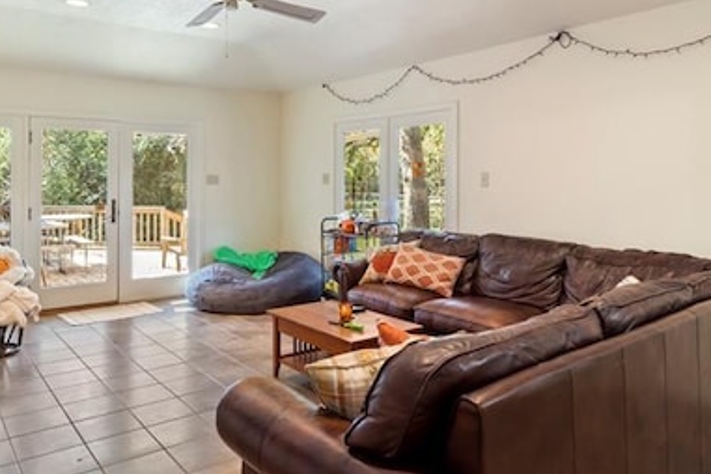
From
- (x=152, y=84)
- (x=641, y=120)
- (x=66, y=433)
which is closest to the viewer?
(x=66, y=433)

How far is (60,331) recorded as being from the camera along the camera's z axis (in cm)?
507

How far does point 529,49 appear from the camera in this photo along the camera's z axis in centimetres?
464

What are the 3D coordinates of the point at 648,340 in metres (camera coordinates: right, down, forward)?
(0.94, 0.33, 1.92)

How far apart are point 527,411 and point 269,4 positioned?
2.71 metres

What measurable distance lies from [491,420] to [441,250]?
3.61 meters

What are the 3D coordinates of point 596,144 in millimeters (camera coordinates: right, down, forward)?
(1727, -669, 4234)

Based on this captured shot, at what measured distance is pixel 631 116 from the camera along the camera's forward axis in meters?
4.03

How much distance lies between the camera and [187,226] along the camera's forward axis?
677cm

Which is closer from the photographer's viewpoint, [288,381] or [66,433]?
[66,433]

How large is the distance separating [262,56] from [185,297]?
109 inches

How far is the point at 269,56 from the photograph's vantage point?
233 inches

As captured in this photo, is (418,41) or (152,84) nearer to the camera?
(418,41)

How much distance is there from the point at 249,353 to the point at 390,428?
10.7 ft

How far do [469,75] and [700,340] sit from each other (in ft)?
11.1

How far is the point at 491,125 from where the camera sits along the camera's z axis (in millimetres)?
4941

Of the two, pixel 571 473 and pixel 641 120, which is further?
pixel 641 120

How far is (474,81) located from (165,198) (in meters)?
3.67

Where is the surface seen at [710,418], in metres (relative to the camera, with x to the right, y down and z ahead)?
(1.36, 0.70, 2.32)

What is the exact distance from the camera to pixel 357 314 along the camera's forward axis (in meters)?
4.02

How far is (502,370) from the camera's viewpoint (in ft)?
4.97

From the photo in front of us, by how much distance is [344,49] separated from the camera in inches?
214

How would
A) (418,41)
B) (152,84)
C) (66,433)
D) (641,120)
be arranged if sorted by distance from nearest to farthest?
1. (66,433)
2. (641,120)
3. (418,41)
4. (152,84)
